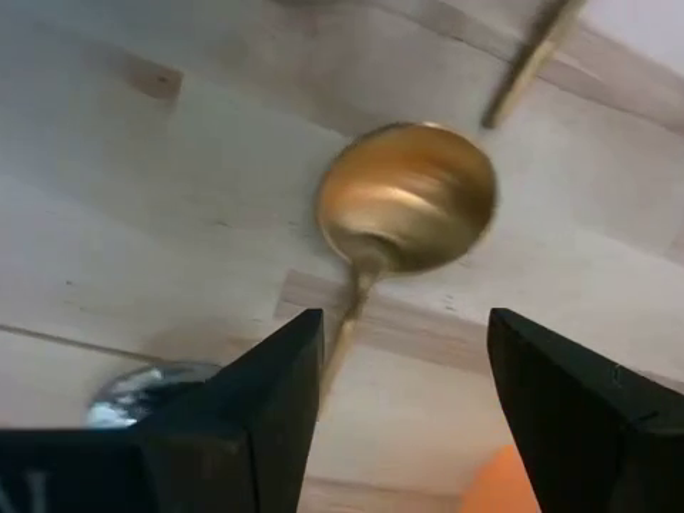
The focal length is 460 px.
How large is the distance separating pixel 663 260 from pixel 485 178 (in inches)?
3.24

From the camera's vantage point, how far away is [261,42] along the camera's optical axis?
0.419ft

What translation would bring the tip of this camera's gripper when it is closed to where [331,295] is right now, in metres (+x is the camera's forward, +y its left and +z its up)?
(0.044, 0.021, 0.005)

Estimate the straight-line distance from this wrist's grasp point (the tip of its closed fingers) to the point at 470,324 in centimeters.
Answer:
6.0

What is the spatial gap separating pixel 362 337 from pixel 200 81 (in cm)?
9.3

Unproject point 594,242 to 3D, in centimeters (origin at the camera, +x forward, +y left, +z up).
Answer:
(15.7, -8.9, 0.5)

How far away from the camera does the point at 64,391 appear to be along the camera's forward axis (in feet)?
0.501

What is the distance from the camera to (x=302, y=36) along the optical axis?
0.128 meters

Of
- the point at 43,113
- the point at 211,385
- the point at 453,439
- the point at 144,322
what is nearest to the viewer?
the point at 211,385

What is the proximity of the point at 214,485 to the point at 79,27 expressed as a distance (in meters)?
0.123

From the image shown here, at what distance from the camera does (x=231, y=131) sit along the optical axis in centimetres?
13.4

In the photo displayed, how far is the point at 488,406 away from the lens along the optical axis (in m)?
0.173

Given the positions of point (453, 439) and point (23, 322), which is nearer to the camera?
point (23, 322)

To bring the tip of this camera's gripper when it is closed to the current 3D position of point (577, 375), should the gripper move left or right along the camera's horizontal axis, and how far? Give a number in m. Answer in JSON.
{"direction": "right", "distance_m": 0.020}

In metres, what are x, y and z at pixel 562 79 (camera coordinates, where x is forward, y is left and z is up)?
(0.138, -0.068, 0.055)

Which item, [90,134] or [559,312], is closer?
[90,134]

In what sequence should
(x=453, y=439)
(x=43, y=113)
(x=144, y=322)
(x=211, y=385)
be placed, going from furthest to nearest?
(x=453, y=439), (x=144, y=322), (x=43, y=113), (x=211, y=385)

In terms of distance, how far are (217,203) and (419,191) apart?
0.060m

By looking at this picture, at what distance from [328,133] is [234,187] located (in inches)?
1.25

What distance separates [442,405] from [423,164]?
9.0 centimetres

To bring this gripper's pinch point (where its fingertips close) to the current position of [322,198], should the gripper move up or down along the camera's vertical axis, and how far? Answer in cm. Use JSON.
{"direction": "up", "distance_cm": 3.5}

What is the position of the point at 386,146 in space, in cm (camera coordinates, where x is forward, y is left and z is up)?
(13.5, -1.3, 3.2)

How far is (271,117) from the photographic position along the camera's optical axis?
13.4cm

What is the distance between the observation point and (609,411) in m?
0.063

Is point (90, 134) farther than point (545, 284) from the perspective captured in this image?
No

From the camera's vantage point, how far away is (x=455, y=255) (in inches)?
5.80

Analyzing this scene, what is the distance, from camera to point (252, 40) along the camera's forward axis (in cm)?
12.7
